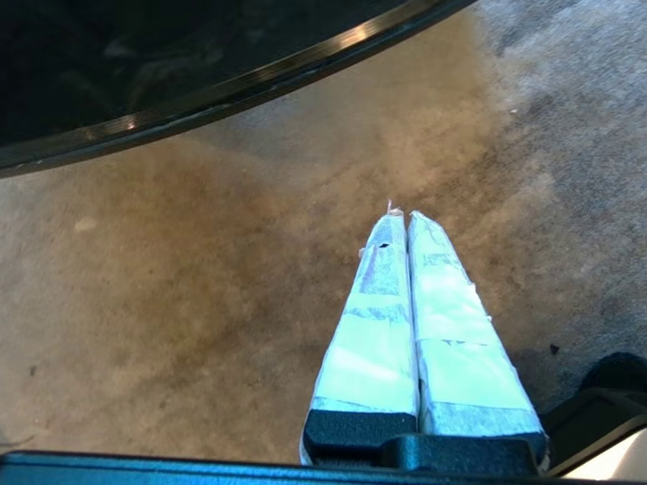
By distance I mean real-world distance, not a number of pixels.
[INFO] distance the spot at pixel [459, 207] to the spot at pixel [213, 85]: 47 centimetres.
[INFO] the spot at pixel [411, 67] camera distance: 55 centimetres.
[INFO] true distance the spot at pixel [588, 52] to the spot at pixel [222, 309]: 57 centimetres.
